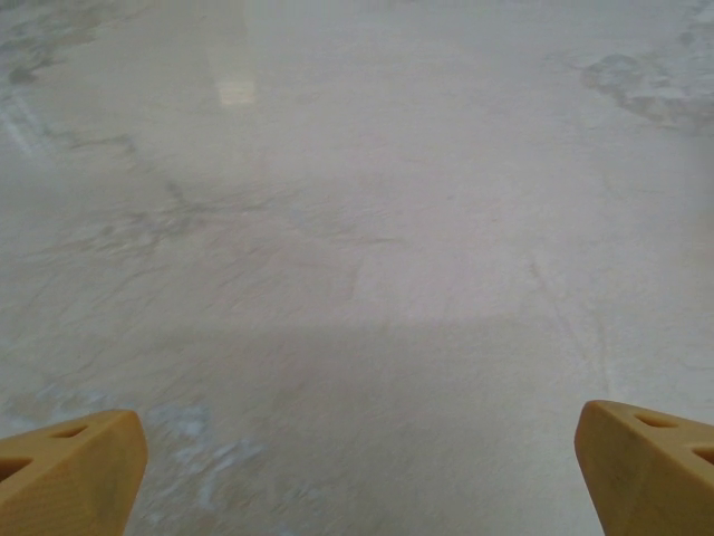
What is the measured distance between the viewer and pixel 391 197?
220mm

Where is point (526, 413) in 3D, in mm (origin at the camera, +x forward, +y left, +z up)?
(160, -64, -55)

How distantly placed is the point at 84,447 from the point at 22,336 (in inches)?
5.00

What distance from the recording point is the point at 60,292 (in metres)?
0.18

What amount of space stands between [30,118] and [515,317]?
282 mm

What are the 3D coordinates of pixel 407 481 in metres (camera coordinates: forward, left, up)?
(0.146, -0.019, -0.073)

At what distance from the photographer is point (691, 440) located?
71 millimetres

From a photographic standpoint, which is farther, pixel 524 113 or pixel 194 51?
pixel 194 51

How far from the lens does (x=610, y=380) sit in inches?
6.65

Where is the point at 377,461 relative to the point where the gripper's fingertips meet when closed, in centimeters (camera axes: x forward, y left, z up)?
(5.5, -0.8, -3.3)

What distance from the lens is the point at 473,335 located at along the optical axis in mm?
178

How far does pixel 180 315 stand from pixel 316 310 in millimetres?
56

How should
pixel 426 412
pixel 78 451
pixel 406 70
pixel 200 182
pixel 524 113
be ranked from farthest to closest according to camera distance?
pixel 406 70 → pixel 524 113 → pixel 200 182 → pixel 426 412 → pixel 78 451

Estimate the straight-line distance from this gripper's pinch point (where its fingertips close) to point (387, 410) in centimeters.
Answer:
6.9

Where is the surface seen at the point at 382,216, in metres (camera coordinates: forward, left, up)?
(0.213, -0.014, 0.024)

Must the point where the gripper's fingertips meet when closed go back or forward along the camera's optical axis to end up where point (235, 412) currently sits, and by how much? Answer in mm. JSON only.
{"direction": "forward", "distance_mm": 63}

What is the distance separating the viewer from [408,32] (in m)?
0.31

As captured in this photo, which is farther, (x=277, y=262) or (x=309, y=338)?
(x=277, y=262)

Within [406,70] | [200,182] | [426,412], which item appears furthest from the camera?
[406,70]

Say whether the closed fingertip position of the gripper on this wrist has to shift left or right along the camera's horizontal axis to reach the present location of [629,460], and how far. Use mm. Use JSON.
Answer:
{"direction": "right", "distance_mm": 49}

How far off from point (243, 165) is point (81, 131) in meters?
0.10

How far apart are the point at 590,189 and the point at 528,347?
10.6cm

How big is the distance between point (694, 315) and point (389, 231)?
0.14 meters

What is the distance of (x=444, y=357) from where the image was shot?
172 millimetres

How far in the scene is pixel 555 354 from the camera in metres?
0.17

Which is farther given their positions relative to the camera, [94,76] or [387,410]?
[94,76]

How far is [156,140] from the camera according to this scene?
23.9 centimetres
